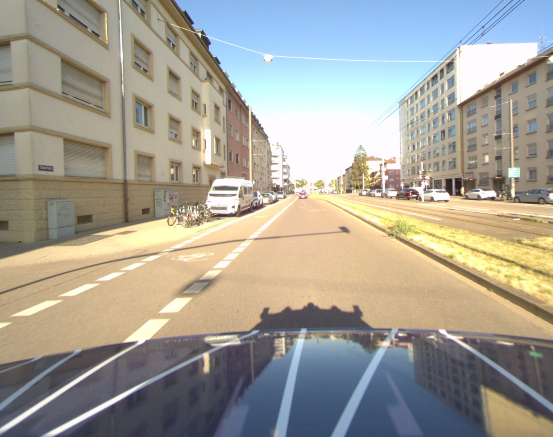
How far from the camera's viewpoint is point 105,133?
12780 mm

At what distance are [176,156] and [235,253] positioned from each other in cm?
1402

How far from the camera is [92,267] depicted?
23.8 ft

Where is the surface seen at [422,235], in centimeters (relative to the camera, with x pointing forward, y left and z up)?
(876, -500, -59)

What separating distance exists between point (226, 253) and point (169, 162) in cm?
1285

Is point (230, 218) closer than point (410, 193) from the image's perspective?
Yes

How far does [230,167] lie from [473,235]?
2762 cm

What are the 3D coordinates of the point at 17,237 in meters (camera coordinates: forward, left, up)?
(10.07, 8.50, -0.55)

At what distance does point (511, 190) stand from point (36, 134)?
143 ft

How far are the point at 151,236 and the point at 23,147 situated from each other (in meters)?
4.84

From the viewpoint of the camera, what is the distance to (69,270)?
709 cm

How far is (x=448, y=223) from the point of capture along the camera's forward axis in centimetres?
1153

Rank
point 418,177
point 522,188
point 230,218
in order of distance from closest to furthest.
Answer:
1. point 230,218
2. point 522,188
3. point 418,177

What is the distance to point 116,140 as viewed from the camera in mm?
13529

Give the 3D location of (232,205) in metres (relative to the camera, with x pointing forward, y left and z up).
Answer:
(16.66, 2.54, 0.84)

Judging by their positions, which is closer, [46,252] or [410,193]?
[46,252]

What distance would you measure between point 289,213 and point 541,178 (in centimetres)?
2950

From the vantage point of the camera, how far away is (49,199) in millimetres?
10360

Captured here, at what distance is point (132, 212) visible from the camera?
1488 centimetres

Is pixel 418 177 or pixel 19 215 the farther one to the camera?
pixel 418 177

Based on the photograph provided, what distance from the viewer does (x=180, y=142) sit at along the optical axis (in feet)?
64.7

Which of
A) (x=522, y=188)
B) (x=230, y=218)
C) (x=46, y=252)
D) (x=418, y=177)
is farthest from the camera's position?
(x=418, y=177)

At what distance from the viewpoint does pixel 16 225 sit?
10002mm
